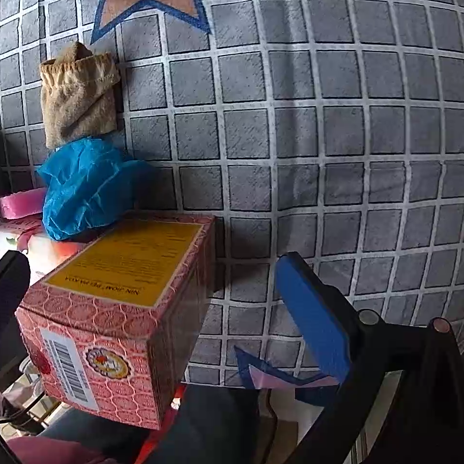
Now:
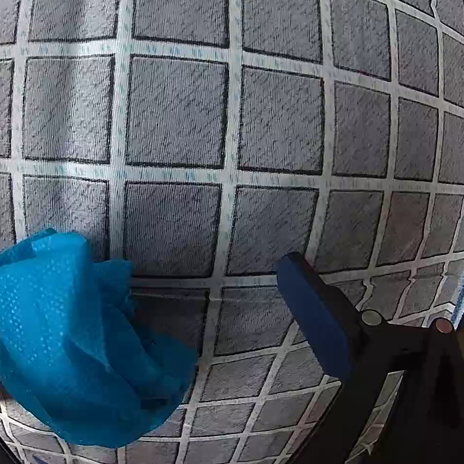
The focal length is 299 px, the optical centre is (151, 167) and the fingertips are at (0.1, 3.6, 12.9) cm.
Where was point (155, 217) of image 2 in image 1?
[337, 123]
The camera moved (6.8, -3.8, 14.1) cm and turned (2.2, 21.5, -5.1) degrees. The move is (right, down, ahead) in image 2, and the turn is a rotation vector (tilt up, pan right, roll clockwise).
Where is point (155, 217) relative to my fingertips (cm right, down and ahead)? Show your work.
In image 1: (337, 123)
Lens distortion: too large to triangulate
Depth ≈ 11.9 cm
Right of the camera = (x - centre x) · depth / focal length = (155 - 151) · 11.9 / 299 = 0.2 cm
Down from the camera = (y - centre y) · depth / focal length = (217 - 167) · 11.9 / 299 = 2.0 cm
From the fingertips = (right, down, depth) - fingertips = (0.2, 2.0, 11.9) - (0.1, 3.6, 12.9) = (0.1, -1.6, -1.0) cm
Between the fingers? no
